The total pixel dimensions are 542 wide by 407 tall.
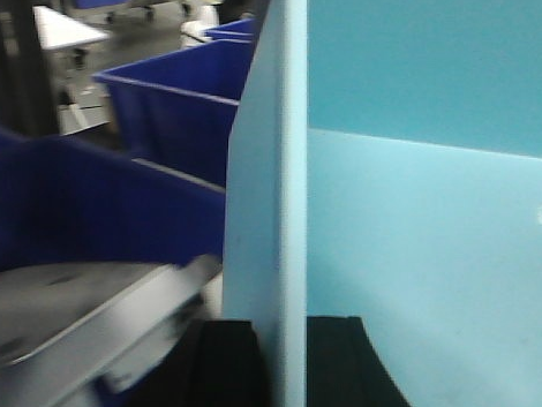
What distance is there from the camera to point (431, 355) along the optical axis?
0.630ft

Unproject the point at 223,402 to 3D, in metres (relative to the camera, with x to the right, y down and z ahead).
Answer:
(-0.007, 0.030, 0.087)

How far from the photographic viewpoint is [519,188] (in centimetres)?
23.2

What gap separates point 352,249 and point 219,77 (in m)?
0.989

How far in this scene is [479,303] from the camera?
0.665ft

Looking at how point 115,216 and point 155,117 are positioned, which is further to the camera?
point 155,117

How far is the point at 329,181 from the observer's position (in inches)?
8.42

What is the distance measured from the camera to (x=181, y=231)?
1.990 ft

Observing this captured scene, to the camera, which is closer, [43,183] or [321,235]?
[321,235]

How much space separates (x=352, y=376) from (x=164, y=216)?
1.772 feet

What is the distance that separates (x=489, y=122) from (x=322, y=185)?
73mm

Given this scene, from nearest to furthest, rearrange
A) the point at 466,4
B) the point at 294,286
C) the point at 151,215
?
the point at 294,286
the point at 466,4
the point at 151,215

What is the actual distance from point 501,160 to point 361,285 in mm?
88

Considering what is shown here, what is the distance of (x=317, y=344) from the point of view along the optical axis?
9.9cm

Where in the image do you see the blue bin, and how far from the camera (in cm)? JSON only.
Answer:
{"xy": [464, 230], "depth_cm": 21.6}

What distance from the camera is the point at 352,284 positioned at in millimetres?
197

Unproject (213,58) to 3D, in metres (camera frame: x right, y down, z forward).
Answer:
(-0.114, -0.290, 1.127)

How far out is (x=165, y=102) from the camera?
88.5cm
